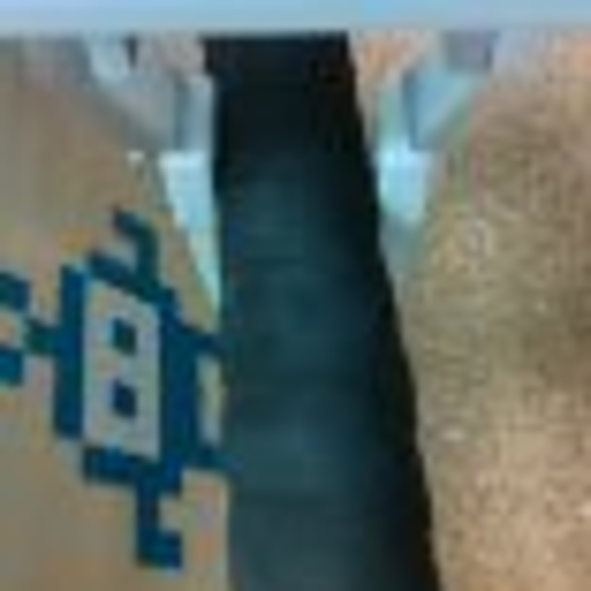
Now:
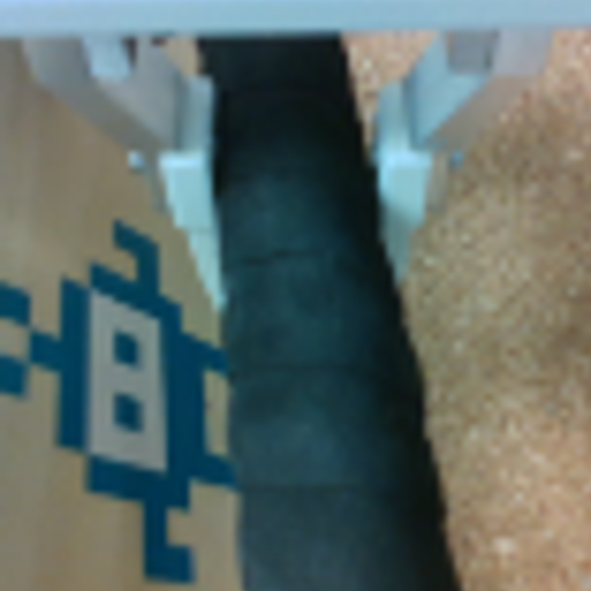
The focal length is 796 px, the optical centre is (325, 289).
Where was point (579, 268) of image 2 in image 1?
out of view
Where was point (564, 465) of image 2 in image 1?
out of view
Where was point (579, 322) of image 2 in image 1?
out of view
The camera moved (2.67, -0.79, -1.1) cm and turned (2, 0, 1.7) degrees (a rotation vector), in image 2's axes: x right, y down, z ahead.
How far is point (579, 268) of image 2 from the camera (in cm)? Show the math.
In image 1: out of view, so can't triangulate
Depth by eye: about 26.5 cm
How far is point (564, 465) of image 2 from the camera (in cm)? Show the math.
In image 1: out of view, so can't triangulate
Depth by eye: about 24.6 cm
